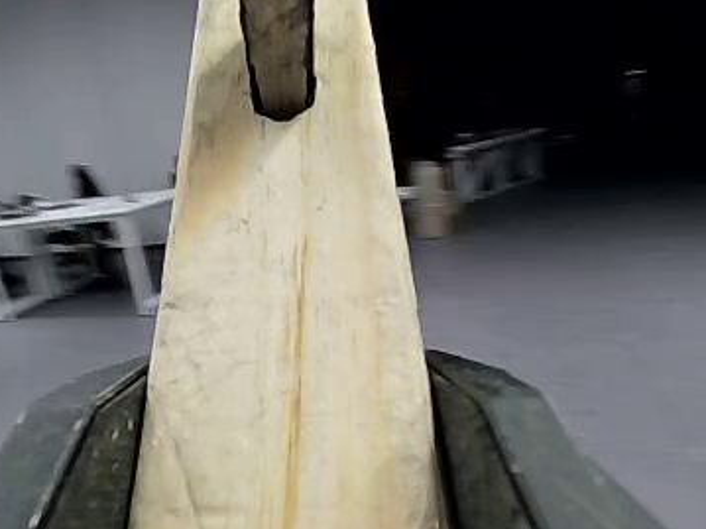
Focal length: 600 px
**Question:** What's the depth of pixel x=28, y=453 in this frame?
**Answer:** 59 millimetres.

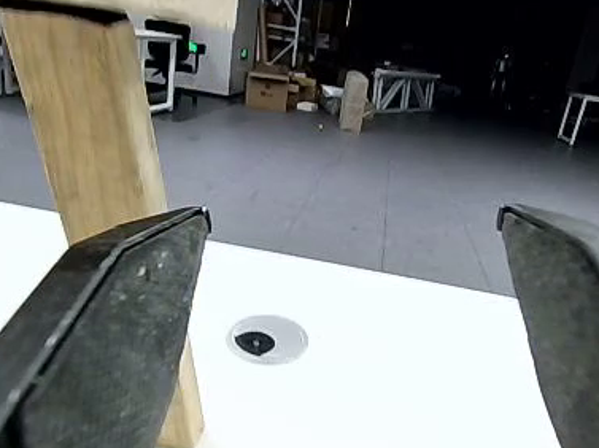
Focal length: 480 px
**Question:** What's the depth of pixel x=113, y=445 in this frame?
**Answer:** 72 millimetres.

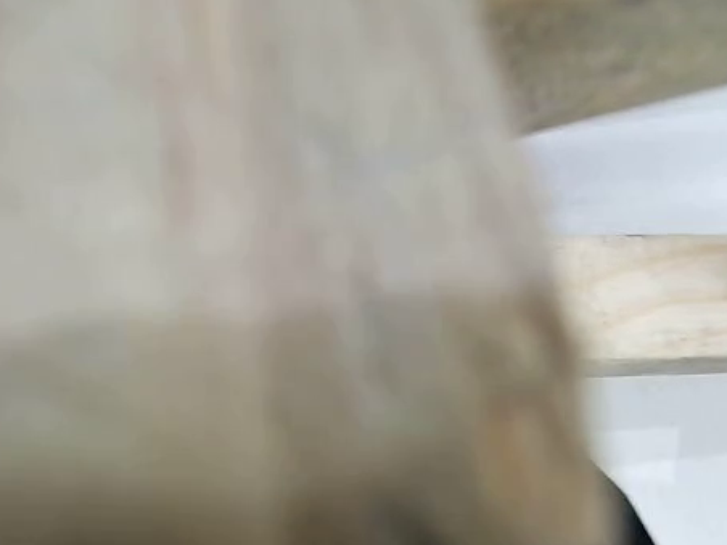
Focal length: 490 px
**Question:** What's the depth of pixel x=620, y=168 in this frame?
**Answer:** 181 millimetres.

